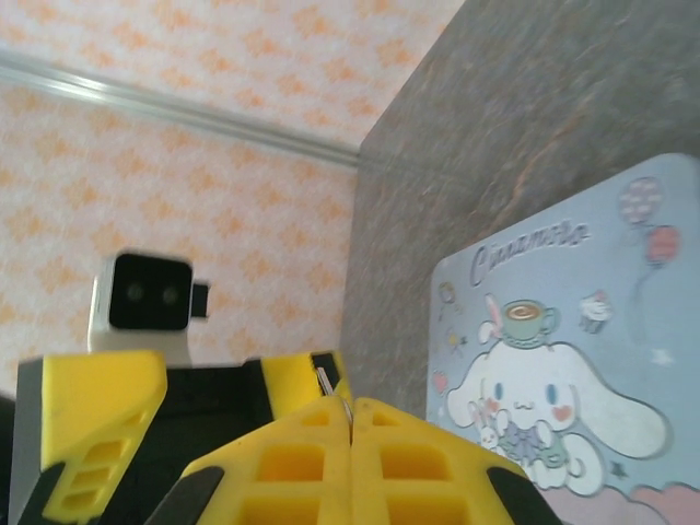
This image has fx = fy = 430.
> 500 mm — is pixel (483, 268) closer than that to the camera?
yes
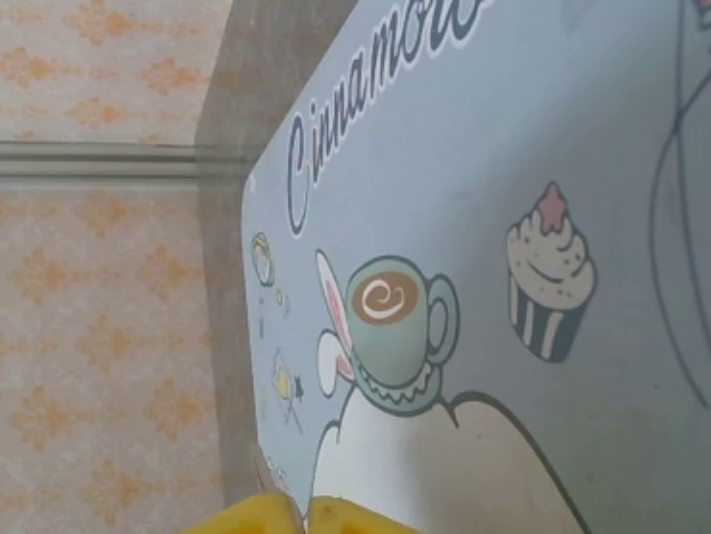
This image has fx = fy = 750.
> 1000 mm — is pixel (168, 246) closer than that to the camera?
yes
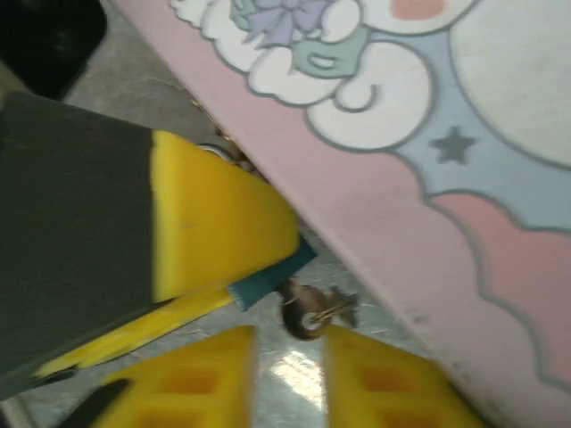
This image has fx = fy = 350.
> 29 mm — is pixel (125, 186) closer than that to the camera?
no
